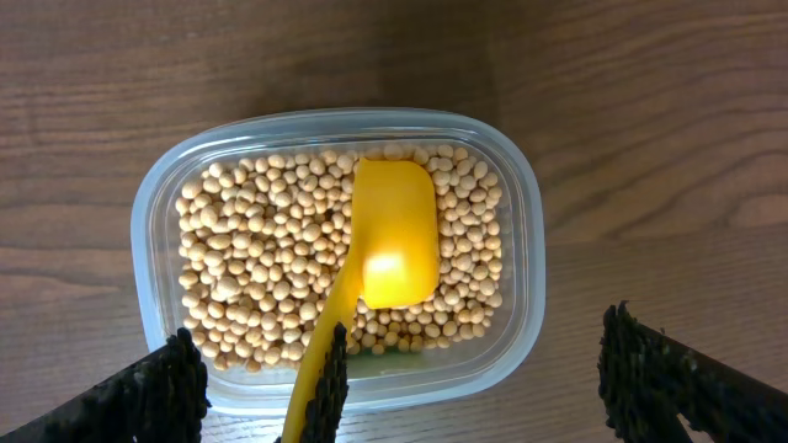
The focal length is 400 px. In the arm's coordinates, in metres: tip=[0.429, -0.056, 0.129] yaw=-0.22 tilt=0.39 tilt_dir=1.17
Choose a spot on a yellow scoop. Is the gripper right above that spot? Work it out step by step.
Yellow scoop: at (389, 268)
Spot straight below the gripper: (379, 301)
Offset right in the image: about 0.003 m
Offset up in the image: about 0.013 m
Image right, in the arm's axes = (cos(yaw), sin(yaw)) = (cos(-0.22), sin(-0.22)) = (0.976, -0.218)
Image up, in the arm's axes = (-sin(yaw), cos(yaw)) = (0.218, 0.976)
Move = offset right * image right + offset up * image up = 0.003 * (0.976, -0.218) + 0.013 * (0.218, 0.976) = (0.006, 0.012) m
Goal = tip + move = (0.429, -0.056) + (0.006, 0.012) = (0.435, -0.044) m
Length of the move = sqrt(0.006^2 + 0.012^2) = 0.013 m
Lined up (within 0.02 m)? 0.013 < 0.02, so yes
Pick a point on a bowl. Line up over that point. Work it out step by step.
Bowl: at (398, 380)
Spot straight below the gripper: (379, 301)
Offset right in the image: about 0.008 m
Offset up in the image: about -0.035 m
Image right, in the arm's axes = (cos(yaw), sin(yaw)) = (cos(-0.22), sin(-0.22)) = (0.976, -0.218)
Image up, in the arm's axes = (-sin(yaw), cos(yaw)) = (0.218, 0.976)
Move = offset right * image right + offset up * image up = 0.008 * (0.976, -0.218) + (-0.035) * (0.218, 0.976) = (0.000, -0.036) m
Goal = tip + move = (0.429, -0.056) + (0.000, -0.036) = (0.429, -0.092) m
Length of the move = sqrt(0.000^2 + (-0.036)^2) = 0.036 m
Lined up already (within 0.02 m)? 0.036 >= 0.02, so no
